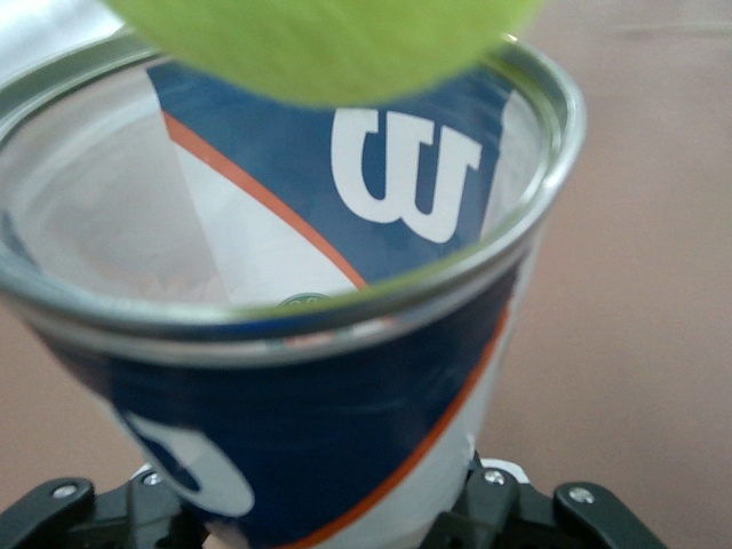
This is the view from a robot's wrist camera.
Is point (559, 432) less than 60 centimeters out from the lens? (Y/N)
Y

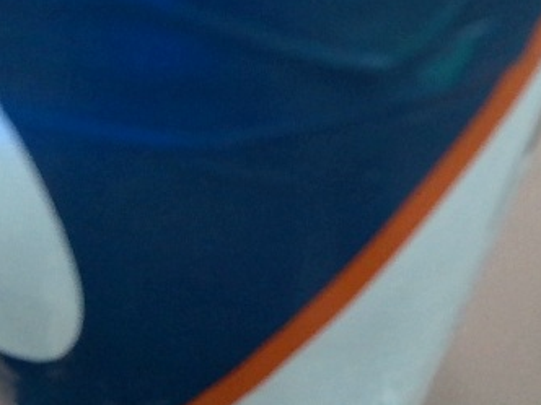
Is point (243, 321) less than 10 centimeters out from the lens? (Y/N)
Y

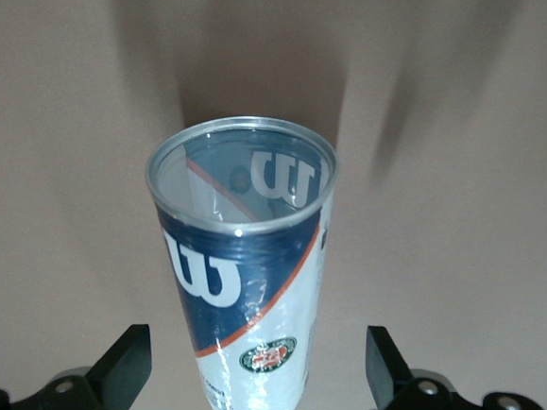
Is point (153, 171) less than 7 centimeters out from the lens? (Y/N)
N

